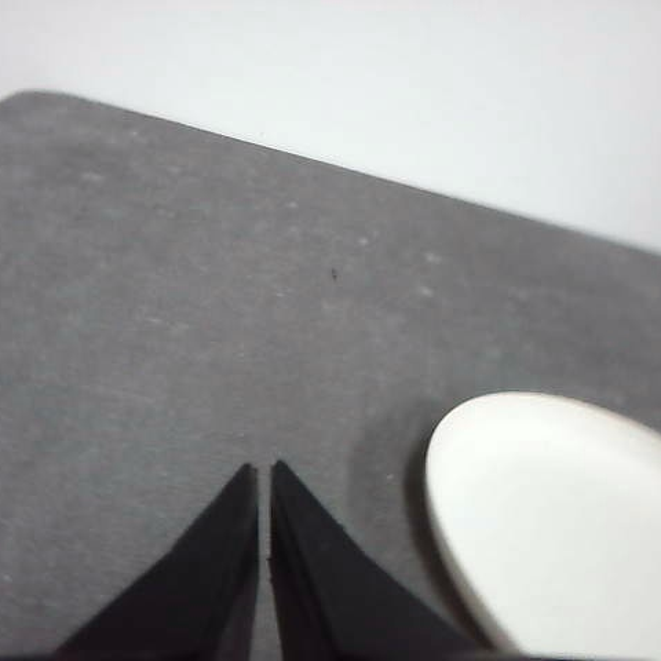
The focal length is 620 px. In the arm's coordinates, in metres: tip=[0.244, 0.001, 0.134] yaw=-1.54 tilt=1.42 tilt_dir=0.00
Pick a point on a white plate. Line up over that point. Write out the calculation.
White plate: at (573, 515)
Where the gripper would land: below the picture
Error right in the picture ≈ 0.185 m
Error up in the picture ≈ 0.138 m
Picture right, in the arm's axes = (cos(yaw), sin(yaw)) = (cos(-1.54), sin(-1.54)) = (0.031, -1.000)
Picture up, in the arm's axes = (-sin(yaw), cos(yaw)) = (1.000, 0.031)
Move = error right * picture right + error up * picture up = 0.185 * (0.031, -1.000) + 0.138 * (1.000, 0.031) = (0.144, -0.181) m
Goal = tip + move = (0.244, 0.001) + (0.144, -0.181) = (0.388, -0.180) m
Distance to move = sqrt(0.144^2 + (-0.181)^2) = 0.231 m
Lined up already (within 0.02 m)? 0.231 >= 0.02, so no
